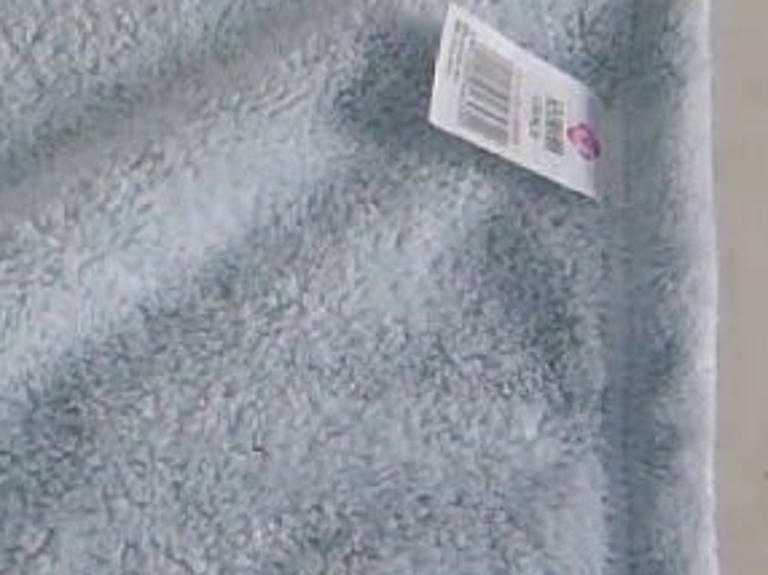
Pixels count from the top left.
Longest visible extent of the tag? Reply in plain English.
Around 4.2 centimeters, longest side.
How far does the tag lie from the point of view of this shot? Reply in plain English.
Close to 27.0 centimeters.
